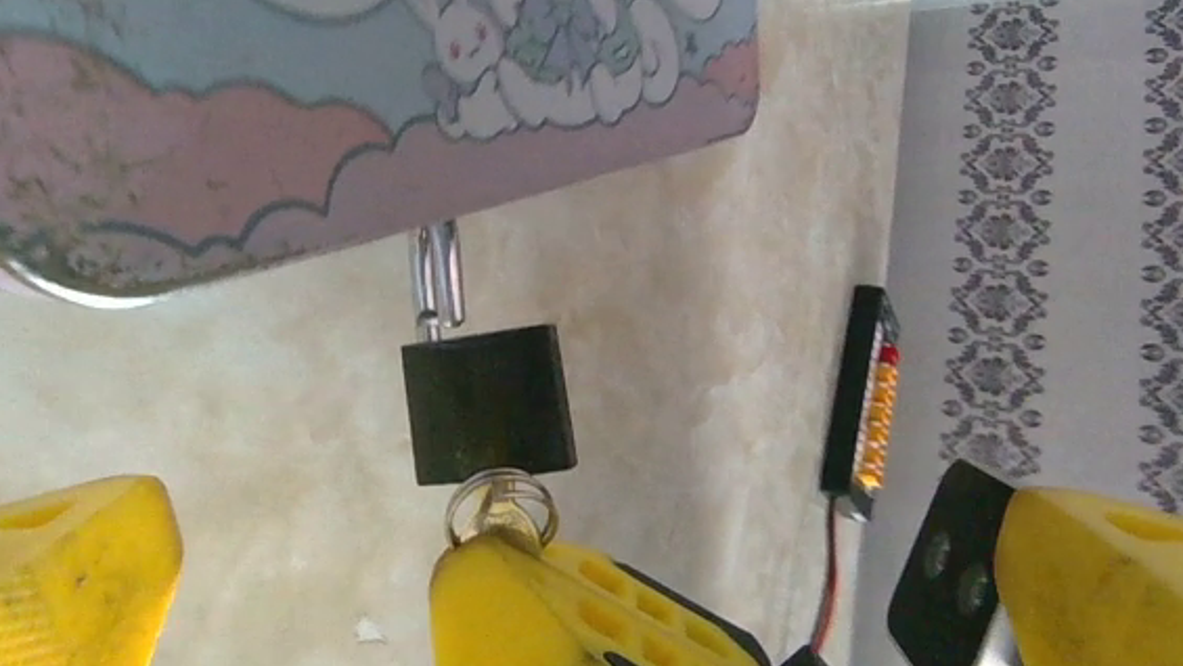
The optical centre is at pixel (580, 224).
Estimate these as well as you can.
Prompt: Can you work out the 3D position of the white rabbit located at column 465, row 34 relative to the camera? Please use x right, y forward, z up and give the numbers in mm.
Response: (-16, 115, 26)

Prompt: Give me the signed offset of the dark padlock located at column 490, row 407 from the camera along each of the axes x right, y forward, z up, in mm.
Response: (-17, 159, -35)

